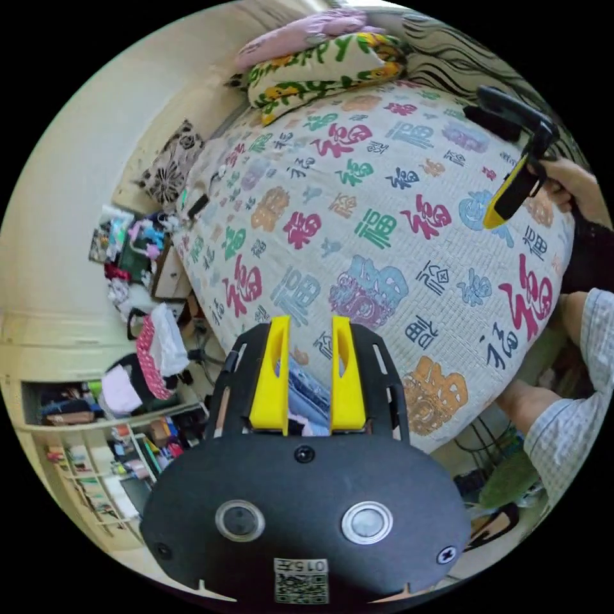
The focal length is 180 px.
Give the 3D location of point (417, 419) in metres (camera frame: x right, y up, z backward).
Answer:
(0.302, -0.295, -0.392)

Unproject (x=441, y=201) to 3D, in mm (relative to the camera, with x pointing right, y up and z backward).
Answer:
(383, 321, -370)

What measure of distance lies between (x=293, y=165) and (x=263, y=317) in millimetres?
665

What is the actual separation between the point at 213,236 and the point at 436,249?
102.9 cm

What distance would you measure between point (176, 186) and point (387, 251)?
1.70 metres

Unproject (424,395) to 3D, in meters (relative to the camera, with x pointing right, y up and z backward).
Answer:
(0.311, -0.221, -0.394)

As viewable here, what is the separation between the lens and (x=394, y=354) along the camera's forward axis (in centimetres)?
44.1

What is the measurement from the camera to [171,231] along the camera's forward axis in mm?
1160

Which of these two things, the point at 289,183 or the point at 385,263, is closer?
the point at 385,263

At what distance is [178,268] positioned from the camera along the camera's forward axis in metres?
1.39

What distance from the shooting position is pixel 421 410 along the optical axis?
391 millimetres

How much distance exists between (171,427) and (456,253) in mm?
2599

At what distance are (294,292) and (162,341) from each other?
1071 millimetres

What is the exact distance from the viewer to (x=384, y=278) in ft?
1.49

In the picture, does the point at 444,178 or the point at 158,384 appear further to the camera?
the point at 158,384

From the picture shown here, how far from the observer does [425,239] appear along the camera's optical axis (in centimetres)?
40.1

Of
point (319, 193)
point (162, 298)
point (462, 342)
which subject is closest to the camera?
point (462, 342)

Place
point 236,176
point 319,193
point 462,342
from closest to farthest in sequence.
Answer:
1. point 462,342
2. point 319,193
3. point 236,176

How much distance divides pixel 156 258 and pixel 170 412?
1.64 meters

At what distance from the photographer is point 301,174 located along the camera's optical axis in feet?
1.96

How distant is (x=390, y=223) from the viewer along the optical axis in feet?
1.46

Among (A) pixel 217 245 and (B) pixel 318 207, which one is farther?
(A) pixel 217 245

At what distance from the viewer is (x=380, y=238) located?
461mm
